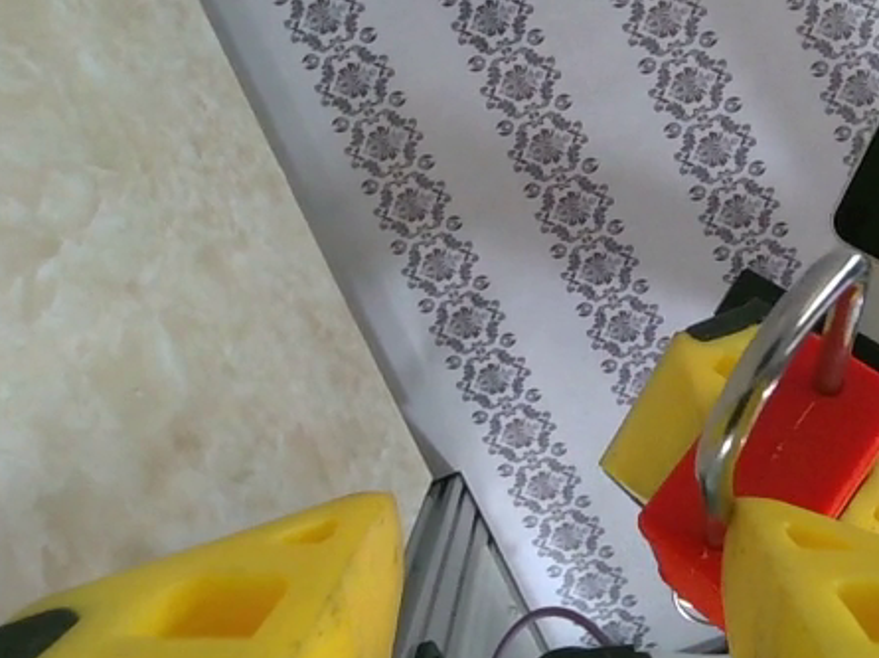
<question>how far is the red padlock at (818, 413) in front of gripper along the direction its pointing
Write numbers in words.</question>
<answer>two centimetres</answer>
<question>What lateral and vertical jog brings the TCP onto the line toward the red padlock at (818, 413)? Write numbers in words.</question>
<answer>four centimetres right / zero centimetres up</answer>
